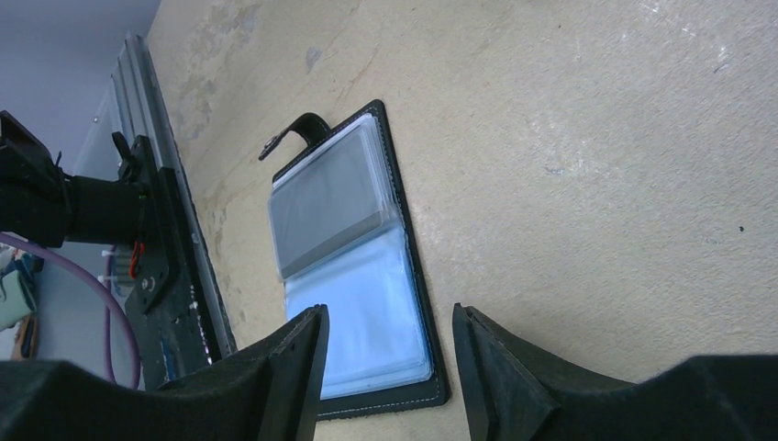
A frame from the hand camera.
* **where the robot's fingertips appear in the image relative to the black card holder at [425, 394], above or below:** above
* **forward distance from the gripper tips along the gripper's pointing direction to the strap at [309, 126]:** 13.1 cm
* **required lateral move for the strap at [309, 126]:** left
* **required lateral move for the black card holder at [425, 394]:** right
